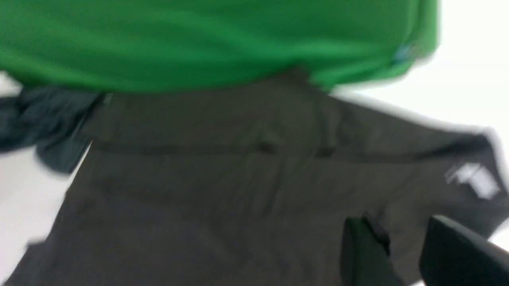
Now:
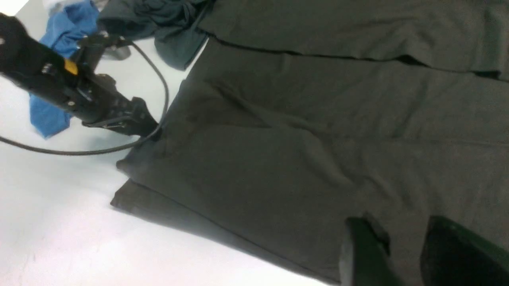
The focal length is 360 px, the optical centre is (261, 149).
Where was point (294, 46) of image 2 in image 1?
[174, 144]
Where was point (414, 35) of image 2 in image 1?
[269, 126]
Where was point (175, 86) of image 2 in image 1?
[60, 196]
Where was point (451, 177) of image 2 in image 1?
[312, 240]
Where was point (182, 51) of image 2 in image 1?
[65, 159]
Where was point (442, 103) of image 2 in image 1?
[297, 179]
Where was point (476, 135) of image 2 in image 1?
[324, 202]
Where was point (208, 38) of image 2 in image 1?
[90, 144]
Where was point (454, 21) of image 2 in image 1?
[296, 112]
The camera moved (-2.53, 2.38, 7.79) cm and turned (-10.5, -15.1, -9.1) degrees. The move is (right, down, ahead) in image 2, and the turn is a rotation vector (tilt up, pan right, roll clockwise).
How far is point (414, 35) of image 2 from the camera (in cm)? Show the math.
Same point in image 1: (269, 126)
Lens distortion: small
Without the rotation = (269, 126) rotated by (10.5, 15.1, 9.1) degrees = (378, 65)
Shift in x = 378 − 414 = -36 px
Pixels from centre = 378 − 261 = 117 px
Depth = (focal length × move right − pixels from centre × move ahead) ÷ shift = (360 × (-2.53) − 117 × 7.79) ÷ (-36) = (-910.8 − 911.43) ÷ (-36) = -1822.23 ÷ (-36) = 50.6 cm
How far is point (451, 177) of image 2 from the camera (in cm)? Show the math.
Same point in image 1: (312, 240)
Lens distortion: small
Without the rotation = (312, 240) rotated by (10.5, 15.1, 9.1) degrees = (401, 191)
Shift in x = 401 − 451 = -50 px
Pixels from centre = 401 − 261 = 140 px
Depth = (focal length × move right − pixels from centre × move ahead) ÷ shift = (360 × (-2.53) − 140 × 7.79) ÷ (-50) = (-910.8 − 1090.6) ÷ (-50) = -2001.4 ÷ (-50) = 40.0 cm
